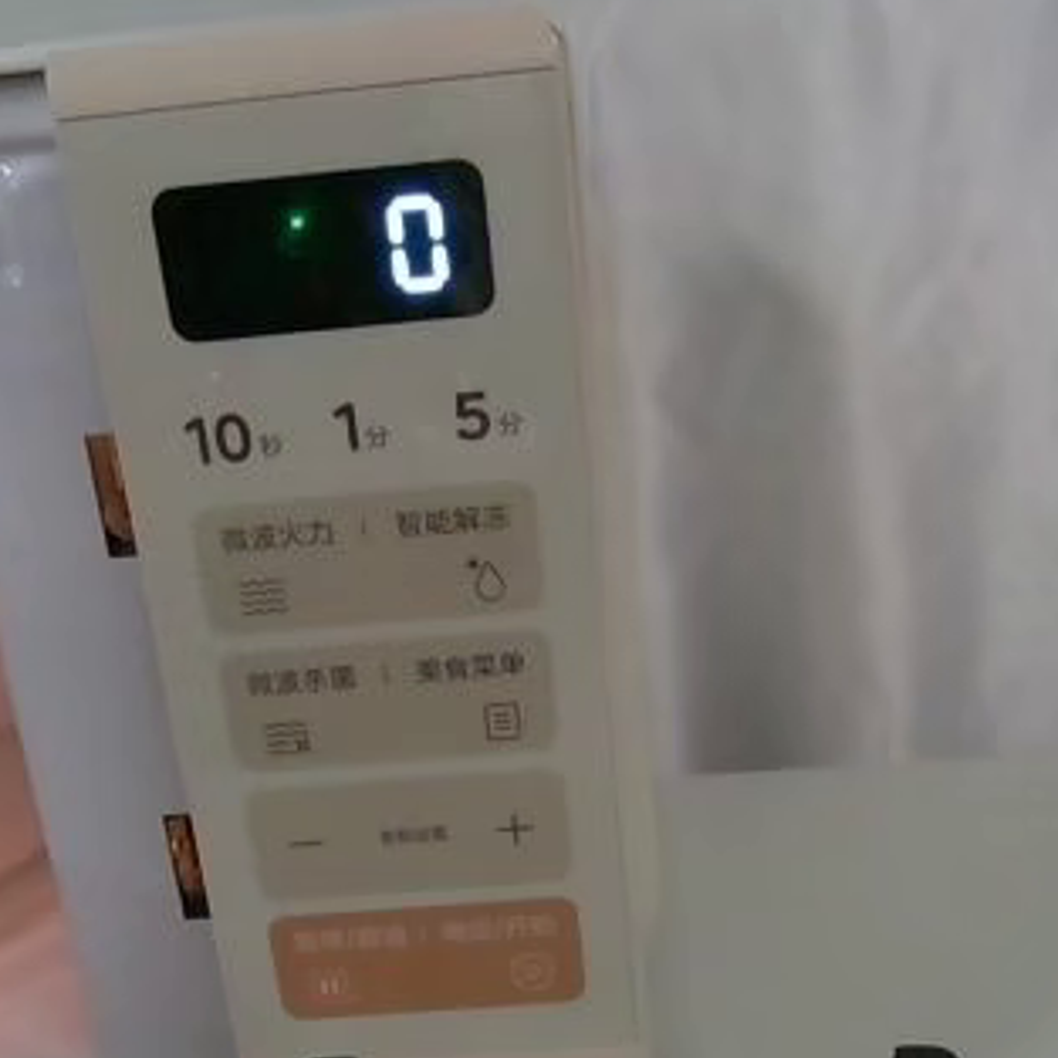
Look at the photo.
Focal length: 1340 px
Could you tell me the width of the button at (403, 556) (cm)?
Maybe 2.2 cm.
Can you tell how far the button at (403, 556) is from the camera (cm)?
22.7 cm, roughly.
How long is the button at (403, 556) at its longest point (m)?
close to 0.057 m
